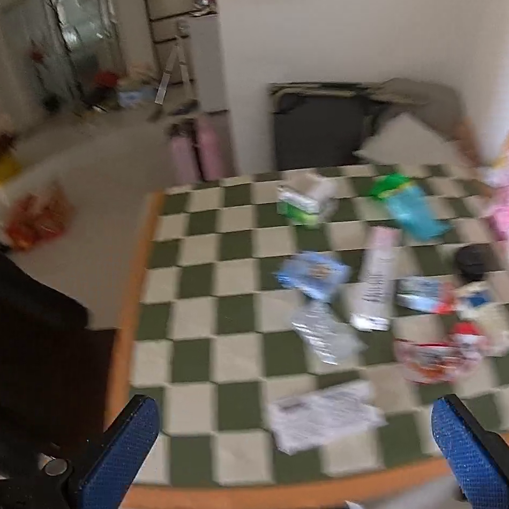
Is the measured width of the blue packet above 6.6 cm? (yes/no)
Yes

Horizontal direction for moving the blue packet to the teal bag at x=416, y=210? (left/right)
right

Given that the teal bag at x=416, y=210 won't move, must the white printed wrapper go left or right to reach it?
right

